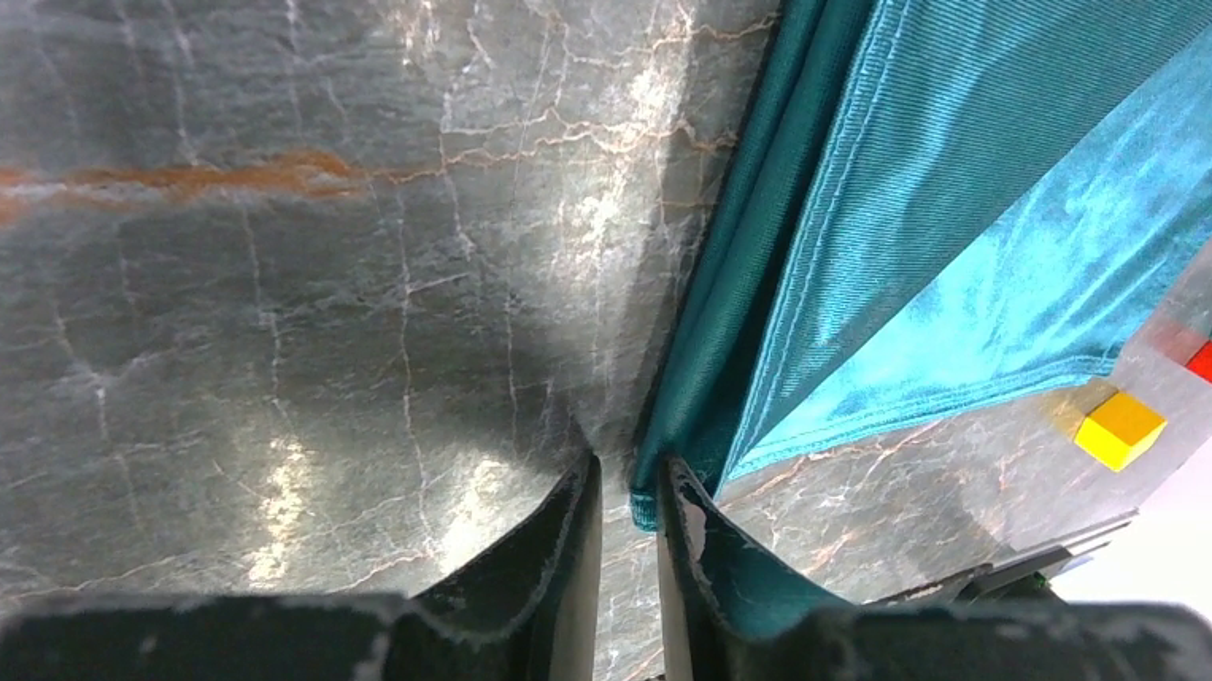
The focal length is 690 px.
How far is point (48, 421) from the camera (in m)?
0.085
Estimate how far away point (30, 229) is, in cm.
7.2
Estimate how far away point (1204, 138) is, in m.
0.205
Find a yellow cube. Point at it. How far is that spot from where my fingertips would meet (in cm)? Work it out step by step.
Where the fingertips would meet: pixel (626, 469), depth ≈ 14.9 cm
Yellow cube: pixel (1122, 427), depth ≈ 34.4 cm
Ahead = object depth - fingertip depth = 34.4 - 14.9 = 19.5 cm
Right of the fingertips ≈ 24.8 cm
Down from the fingertips ≈ 0.4 cm
Distance = √(ahead² + right² + down²) = √(19.5² + 24.8² + 0.4²) = 31.6 cm
